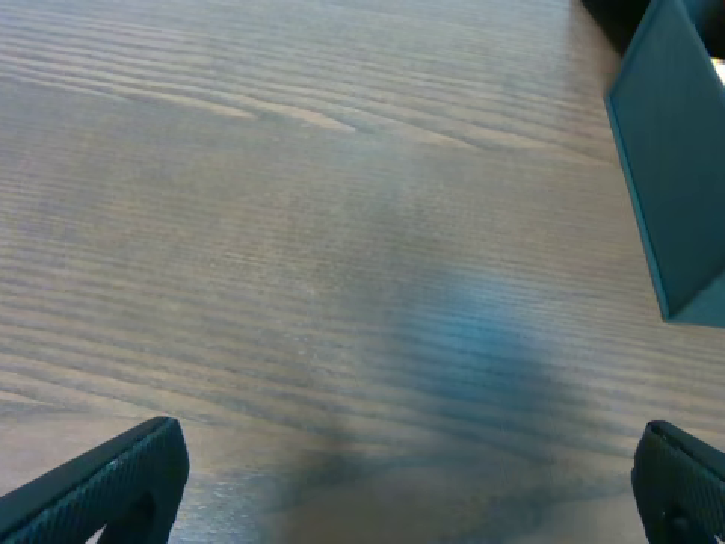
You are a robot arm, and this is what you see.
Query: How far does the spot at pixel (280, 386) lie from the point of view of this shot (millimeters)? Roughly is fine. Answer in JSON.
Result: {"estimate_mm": 208}
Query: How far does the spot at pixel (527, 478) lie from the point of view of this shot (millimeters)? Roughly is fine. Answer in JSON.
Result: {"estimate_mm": 187}
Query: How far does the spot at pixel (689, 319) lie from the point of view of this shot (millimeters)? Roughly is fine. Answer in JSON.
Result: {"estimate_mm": 223}
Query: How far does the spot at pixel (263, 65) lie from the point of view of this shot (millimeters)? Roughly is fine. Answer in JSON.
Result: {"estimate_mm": 331}
